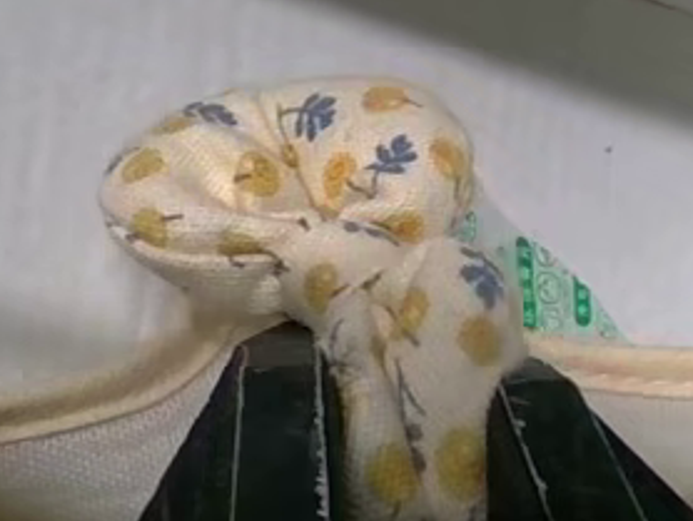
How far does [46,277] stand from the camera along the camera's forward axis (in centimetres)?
12.4

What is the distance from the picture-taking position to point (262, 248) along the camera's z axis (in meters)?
0.097

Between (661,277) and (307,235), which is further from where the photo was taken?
(661,277)

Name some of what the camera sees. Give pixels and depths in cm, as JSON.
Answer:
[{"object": "knotted bow", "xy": [325, 228], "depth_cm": 9.5}]

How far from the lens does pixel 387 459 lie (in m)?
0.077

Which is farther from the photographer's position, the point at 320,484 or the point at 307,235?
the point at 307,235

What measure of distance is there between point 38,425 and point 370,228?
1.70 inches

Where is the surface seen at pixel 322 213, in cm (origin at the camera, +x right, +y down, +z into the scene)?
(-0.2, -0.5, 10.0)

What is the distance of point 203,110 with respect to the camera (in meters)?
0.123

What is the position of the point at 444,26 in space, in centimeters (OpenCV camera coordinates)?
(1.6, -3.9, 16.7)

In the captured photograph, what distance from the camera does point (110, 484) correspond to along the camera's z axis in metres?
0.106

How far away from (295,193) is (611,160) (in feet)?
0.302

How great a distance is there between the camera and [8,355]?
119 mm

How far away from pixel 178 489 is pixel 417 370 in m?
0.022

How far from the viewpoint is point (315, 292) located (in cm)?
9.2

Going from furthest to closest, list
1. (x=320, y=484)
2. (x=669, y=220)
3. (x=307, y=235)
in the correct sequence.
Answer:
(x=669, y=220)
(x=307, y=235)
(x=320, y=484)

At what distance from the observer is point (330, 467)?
0.231ft

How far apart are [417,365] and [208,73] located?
74 millimetres
